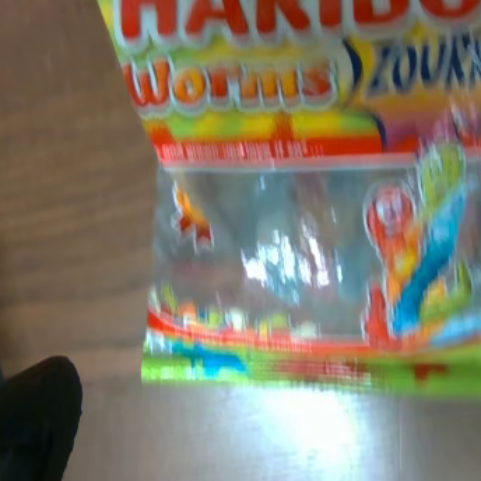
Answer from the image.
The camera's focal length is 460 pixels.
[INFO] the Haribo bag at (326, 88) L-R distance from jaws (meters): 0.007 to the right
[INFO] the Haribo bag vertical misalignment, end effector frame (meters): 0.054 up
